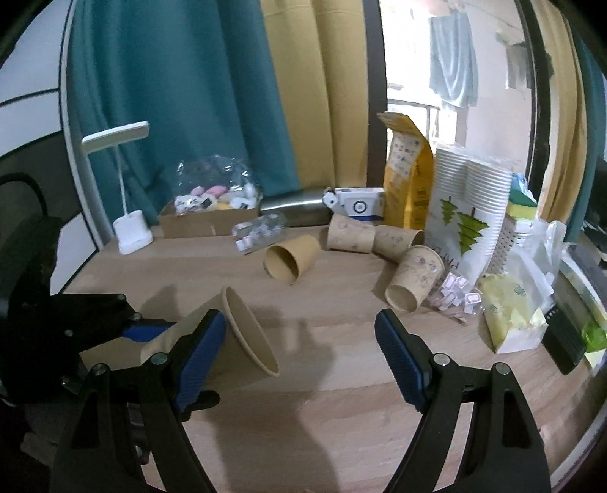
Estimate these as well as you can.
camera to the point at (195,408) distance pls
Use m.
Close to 0.12 m.
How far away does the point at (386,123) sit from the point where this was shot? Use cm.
40 cm from the camera.
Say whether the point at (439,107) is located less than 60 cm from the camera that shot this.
no
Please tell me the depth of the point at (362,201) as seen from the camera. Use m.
Maybe 0.53 m.
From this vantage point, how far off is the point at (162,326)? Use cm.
The point at (162,326) sits about 15 cm away.
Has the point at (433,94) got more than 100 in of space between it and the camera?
no
